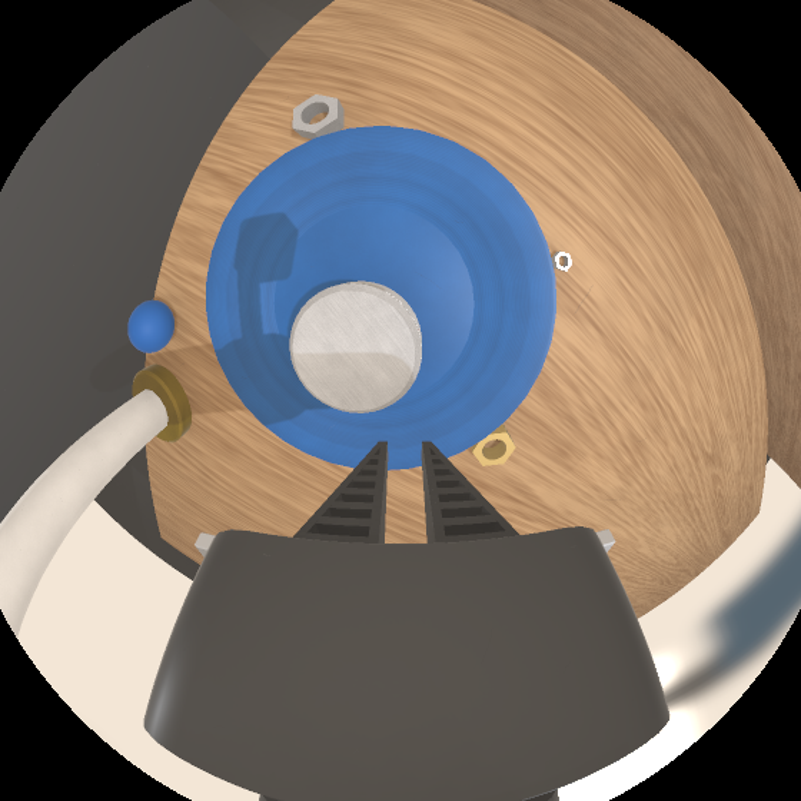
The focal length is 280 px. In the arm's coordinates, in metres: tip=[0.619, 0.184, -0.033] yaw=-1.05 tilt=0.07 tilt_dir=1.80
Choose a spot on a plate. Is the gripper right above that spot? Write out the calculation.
Plate: pixel (406, 243)
Going straight down, the gripper lands at: (410, 386)
Offset right in the picture ≈ -0.003 m
Offset up in the picture ≈ 0.088 m
Picture right, in the arm's axes = (cos(yaw), sin(yaw)) = (cos(-1.05), sin(-1.05)) = (0.498, -0.867)
Picture up, in the arm's axes = (-sin(yaw), cos(yaw)) = (0.867, 0.498)
Move = offset right × picture right + offset up × picture up = -0.003 × (0.498, -0.867) + 0.088 × (0.867, 0.498) = (0.075, 0.046) m
New position = tip + move = (0.619, 0.184) + (0.075, 0.046) = (0.694, 0.230) m
Distance to move = √(0.075² + 0.046²) = 0.088 m
Lined up (within 0.02 m)? 0.088 ≥ 0.02, so no
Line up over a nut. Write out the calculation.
Nut: pixel (495, 451)
Going straight down, the gripper lands at: (410, 386)
Offset right in the picture ≈ 0.073 m
Offset up in the picture ≈ -0.072 m
Picture right, in the arm's axes = (cos(yaw), sin(yaw)) = (cos(-1.05), sin(-1.05)) = (0.498, -0.867)
Picture up, in the arm's axes = (-sin(yaw), cos(yaw)) = (0.867, 0.498)
Move = offset right × picture right + offset up × picture up = 0.073 × (0.498, -0.867) + (-0.072) × (0.867, 0.498) = (-0.026, -0.099) m
New position = tip + move = (0.619, 0.184) + (-0.026, -0.099) = (0.593, 0.085) m
Distance to move = √((-0.026)² + (-0.099)²) = 0.102 m
Lined up before moving (within 0.02 m)? 0.102 ≥ 0.02, so no
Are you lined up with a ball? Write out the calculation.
Ball: pixel (150, 326)
Going straight down, the gripper lands at: (410, 386)
Offset right in the picture ≈ -0.213 m
Offset up in the picture ≈ 0.054 m
Picture right, in the arm's axes = (cos(yaw), sin(yaw)) = (cos(-1.05), sin(-1.05)) = (0.498, -0.867)
Picture up, in the arm's axes = (-sin(yaw), cos(yaw)) = (0.867, 0.498)
Move = offset right × picture right + offset up × picture up = -0.213 × (0.498, -0.867) + 0.054 × (0.867, 0.498) = (-0.059, 0.212) m
New position = tip + move = (0.619, 0.184) + (-0.059, 0.212) = (0.560, 0.396) m
Distance to move = √((-0.059)² + 0.212²) = 0.220 m
Lined up (within 0.02 m)? 0.220 ≥ 0.02, so no
